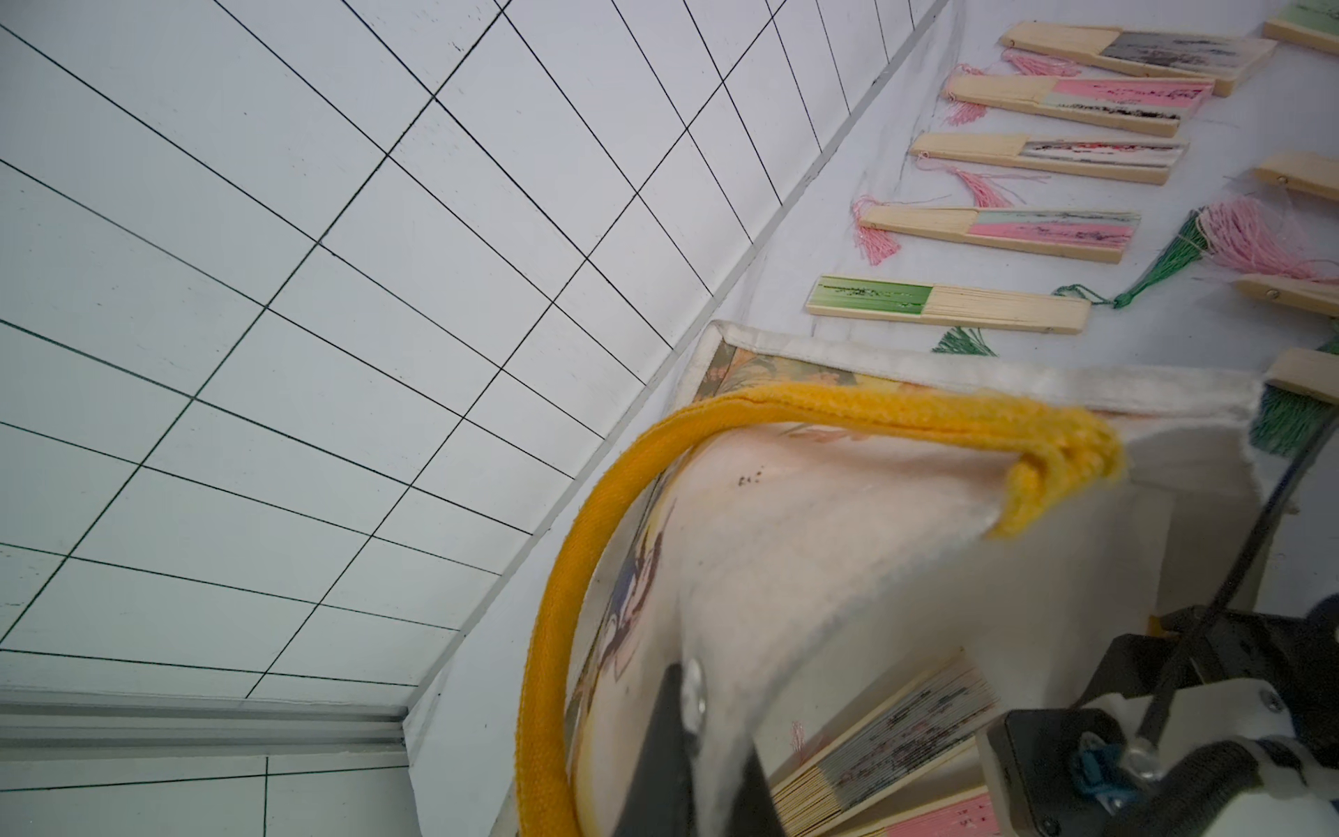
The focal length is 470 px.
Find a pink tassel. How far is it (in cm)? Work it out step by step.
Position in the image: (1034, 65)
Edges: (1003, 58), (1079, 73)
Span in pixels = √((1079 − 1003)² + (73 − 58)²) = 77 px
Real span ≈ 6.7 cm
Distance from the camera = focal length × real span / span in pixels = 470 × 6.7 / 77 = 40.9 cm
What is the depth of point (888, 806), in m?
0.256
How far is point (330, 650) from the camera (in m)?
0.463
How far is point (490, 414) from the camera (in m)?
0.463
